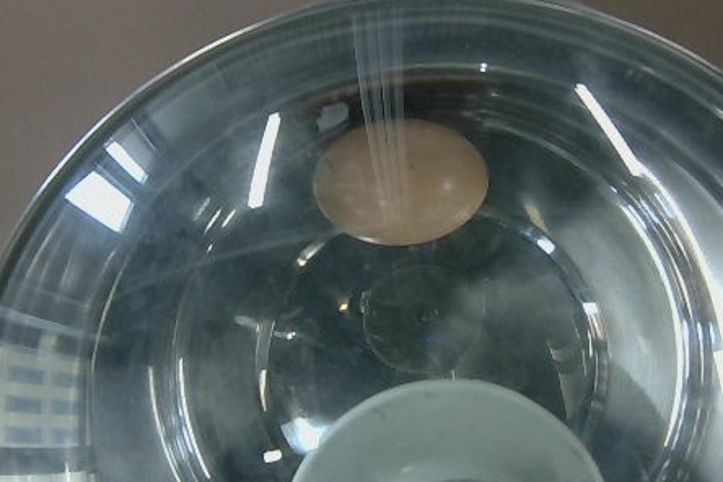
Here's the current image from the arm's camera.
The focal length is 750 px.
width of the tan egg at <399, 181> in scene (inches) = 2.4
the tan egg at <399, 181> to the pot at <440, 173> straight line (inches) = 0.6
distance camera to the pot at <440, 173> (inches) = 10.0
